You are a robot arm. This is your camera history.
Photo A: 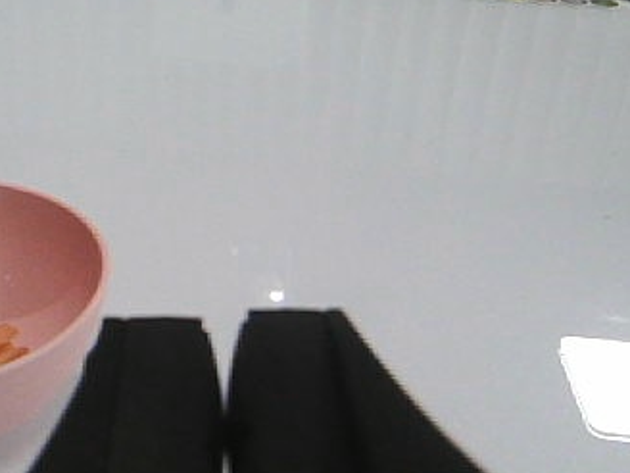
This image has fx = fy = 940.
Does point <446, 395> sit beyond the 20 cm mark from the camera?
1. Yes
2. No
1
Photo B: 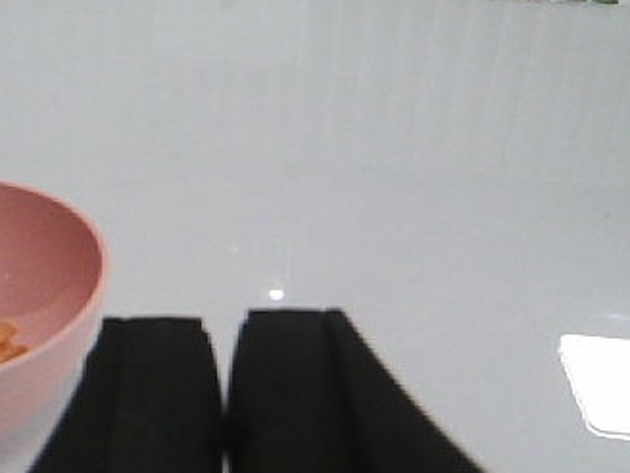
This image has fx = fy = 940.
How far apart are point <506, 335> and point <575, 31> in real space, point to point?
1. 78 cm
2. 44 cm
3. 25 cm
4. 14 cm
2
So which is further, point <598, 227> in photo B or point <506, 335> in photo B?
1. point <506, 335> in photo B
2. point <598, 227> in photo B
2
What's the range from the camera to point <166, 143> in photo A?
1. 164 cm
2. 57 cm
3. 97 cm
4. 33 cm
2
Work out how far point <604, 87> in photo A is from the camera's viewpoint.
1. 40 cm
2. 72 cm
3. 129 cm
2
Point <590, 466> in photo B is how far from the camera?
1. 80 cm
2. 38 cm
2
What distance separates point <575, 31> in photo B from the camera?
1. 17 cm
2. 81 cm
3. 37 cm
2
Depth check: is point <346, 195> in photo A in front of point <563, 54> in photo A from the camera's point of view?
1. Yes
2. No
1
